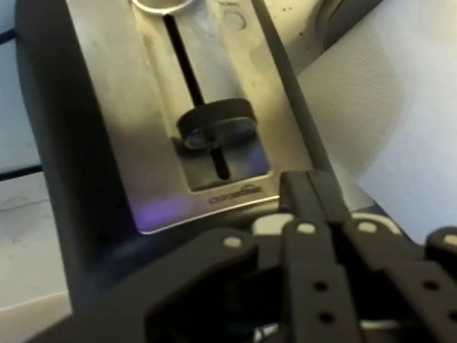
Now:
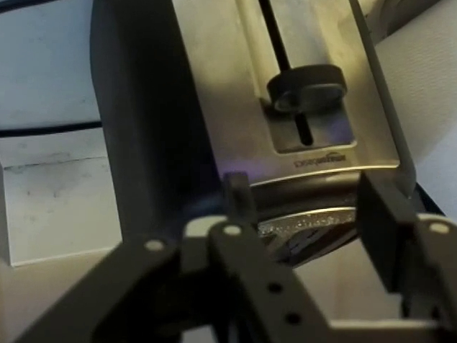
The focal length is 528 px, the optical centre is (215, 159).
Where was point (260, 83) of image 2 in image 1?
[171, 122]
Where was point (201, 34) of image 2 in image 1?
[110, 78]
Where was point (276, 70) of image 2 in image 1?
[189, 106]
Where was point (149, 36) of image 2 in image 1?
[62, 84]
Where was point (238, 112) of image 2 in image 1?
[151, 153]
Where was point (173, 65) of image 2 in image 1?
[85, 112]
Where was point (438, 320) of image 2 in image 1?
on the gripper
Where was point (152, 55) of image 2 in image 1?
[66, 103]
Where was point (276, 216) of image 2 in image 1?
hidden
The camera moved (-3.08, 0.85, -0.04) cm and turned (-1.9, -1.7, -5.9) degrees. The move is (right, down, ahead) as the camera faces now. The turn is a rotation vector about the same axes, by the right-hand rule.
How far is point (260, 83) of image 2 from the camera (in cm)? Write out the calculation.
Match in image 1: (171, 122)
Lens distortion: small
With the camera's turn undone = (171, 122) rotated by (1.9, 1.7, 5.9) degrees = (192, 101)
Parallax in x = 192 - 260 = -68 px
Pixels from centre = 192 - 215 = -23 px
Depth = (focal length · move right - pixels from centre · move ahead) / parallax = (528 · (-3.08) - (-23) · (-0.04)) / (-68) = (-1626.24 - 0.92) / (-68) = -1627.16 / (-68) = 23.9 cm
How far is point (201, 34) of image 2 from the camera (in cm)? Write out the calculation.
Match in image 1: (110, 78)
Lens distortion: small
With the camera's turn undone = (110, 78) rotated by (1.9, 1.7, 5.9) degrees = (135, 51)
Parallax in x = 135 - 201 = -66 px
Pixels from centre = 135 - 215 = -80 px
Depth = (focal length · move right - pixels from centre · move ahead) / parallax = (528 · (-3.08) - (-80) · (-0.04)) / (-66) = (-1626.24 - 3.2) / (-66) = -1629.44 / (-66) = 24.7 cm
